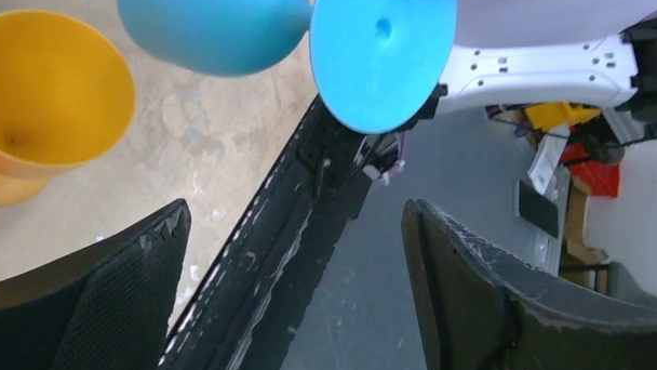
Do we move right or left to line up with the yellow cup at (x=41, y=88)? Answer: left
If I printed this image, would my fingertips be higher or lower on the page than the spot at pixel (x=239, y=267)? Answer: higher
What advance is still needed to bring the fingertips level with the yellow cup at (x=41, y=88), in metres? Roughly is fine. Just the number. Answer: 0.14
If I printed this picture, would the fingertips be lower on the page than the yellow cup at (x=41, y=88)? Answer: yes
